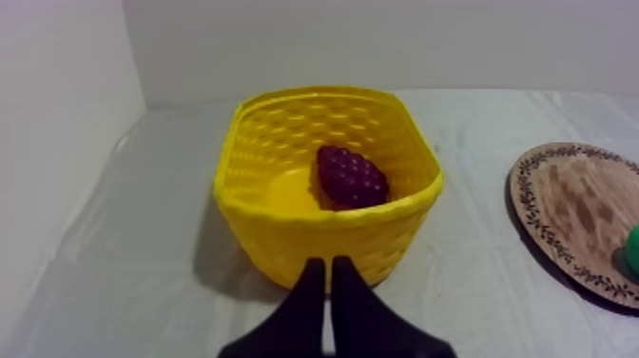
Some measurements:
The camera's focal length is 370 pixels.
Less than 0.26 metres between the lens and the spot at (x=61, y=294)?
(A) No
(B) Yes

A

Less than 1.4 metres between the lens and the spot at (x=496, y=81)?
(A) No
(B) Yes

B

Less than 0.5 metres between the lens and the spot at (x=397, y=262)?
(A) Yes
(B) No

A

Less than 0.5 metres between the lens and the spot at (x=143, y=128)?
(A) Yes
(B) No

B

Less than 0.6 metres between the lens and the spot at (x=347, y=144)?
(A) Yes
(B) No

A

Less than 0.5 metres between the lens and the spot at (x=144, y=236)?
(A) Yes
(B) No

A

